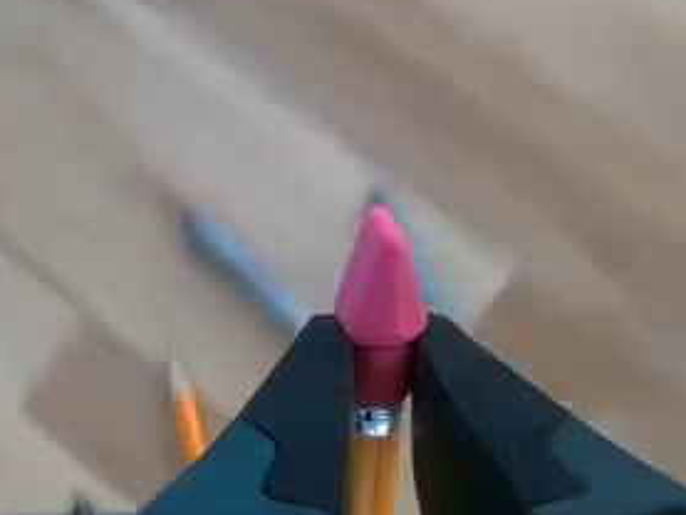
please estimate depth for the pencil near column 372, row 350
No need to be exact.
10cm
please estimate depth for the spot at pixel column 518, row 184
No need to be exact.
24cm
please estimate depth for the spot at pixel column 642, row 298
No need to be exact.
24cm
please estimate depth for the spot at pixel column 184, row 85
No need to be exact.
25cm
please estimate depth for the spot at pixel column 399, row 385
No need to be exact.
10cm
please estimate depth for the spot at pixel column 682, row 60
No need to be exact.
24cm
